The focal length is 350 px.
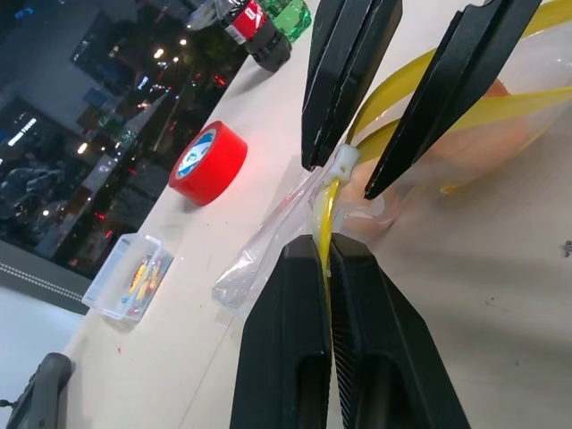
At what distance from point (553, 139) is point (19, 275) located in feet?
2.627

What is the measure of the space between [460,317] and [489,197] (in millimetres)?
62

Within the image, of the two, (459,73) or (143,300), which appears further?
(143,300)

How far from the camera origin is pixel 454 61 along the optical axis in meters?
0.084

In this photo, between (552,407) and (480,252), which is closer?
(552,407)

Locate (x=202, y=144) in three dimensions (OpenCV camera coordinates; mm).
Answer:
(-111, -101, 470)

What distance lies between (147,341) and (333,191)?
32.7 cm

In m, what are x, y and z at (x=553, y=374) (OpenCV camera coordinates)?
(0.092, 0.053, 0.121)

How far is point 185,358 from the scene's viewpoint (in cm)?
28.7

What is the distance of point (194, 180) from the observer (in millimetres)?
419

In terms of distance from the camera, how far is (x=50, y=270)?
67.8 cm

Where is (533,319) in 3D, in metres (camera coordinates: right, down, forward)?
(0.095, 0.038, 0.135)

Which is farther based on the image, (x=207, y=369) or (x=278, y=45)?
(x=278, y=45)

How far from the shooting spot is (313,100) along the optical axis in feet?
0.319

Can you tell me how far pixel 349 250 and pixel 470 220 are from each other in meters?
0.123

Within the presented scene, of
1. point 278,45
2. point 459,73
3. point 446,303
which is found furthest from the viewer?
point 278,45

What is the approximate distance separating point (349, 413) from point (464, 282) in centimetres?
11.8

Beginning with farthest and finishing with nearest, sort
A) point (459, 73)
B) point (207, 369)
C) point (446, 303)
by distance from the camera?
point (207, 369) > point (446, 303) > point (459, 73)

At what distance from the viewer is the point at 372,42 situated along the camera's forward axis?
0.091m

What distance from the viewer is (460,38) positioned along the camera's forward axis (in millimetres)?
83

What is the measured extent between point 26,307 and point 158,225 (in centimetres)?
36.3

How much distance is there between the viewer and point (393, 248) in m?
0.199

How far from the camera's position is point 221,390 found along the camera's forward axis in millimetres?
237
